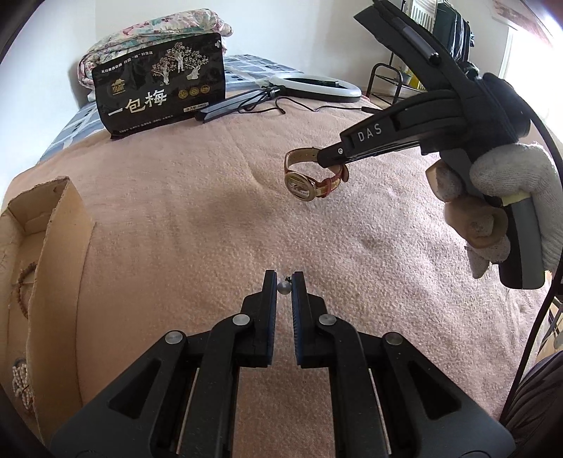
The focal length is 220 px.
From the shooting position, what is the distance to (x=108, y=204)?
0.192 m

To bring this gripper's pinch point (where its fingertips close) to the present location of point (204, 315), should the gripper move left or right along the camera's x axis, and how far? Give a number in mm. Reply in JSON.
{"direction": "left", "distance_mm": 54}

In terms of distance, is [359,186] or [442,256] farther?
[359,186]

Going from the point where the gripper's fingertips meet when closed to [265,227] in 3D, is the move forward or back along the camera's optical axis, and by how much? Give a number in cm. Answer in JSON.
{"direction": "forward", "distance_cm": 5.9}

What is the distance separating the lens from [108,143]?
0.282m

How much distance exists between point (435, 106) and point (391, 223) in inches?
5.93

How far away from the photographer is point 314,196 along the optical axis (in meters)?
0.190

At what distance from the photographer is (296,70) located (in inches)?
30.06

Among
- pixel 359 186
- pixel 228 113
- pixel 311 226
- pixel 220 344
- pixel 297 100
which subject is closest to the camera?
pixel 220 344

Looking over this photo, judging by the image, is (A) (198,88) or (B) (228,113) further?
(B) (228,113)

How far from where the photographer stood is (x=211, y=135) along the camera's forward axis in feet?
0.966

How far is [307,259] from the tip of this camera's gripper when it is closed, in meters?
0.046

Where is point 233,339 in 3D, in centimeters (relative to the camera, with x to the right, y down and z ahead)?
(-1.6, 3.9, 6.3)

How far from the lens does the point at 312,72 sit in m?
1.518

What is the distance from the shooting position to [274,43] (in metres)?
1.201

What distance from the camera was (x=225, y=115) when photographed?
0.344 meters

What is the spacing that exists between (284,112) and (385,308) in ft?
1.162

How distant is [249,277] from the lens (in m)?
0.157

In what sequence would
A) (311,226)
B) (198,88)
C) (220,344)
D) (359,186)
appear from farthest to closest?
(198,88) → (359,186) → (311,226) → (220,344)

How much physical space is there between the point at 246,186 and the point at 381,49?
2.348 m

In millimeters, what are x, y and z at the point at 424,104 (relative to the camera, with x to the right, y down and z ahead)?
(67, -56, 75)

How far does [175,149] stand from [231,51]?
54.90 inches

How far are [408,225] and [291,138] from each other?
20.0 cm

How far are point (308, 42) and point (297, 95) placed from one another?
4.670 ft

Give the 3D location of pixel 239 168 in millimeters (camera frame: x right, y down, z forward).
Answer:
(-50, -62, 243)

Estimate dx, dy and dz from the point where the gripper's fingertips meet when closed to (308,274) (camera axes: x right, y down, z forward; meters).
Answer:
(0.020, 0.006, 0.032)

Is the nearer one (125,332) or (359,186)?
(125,332)
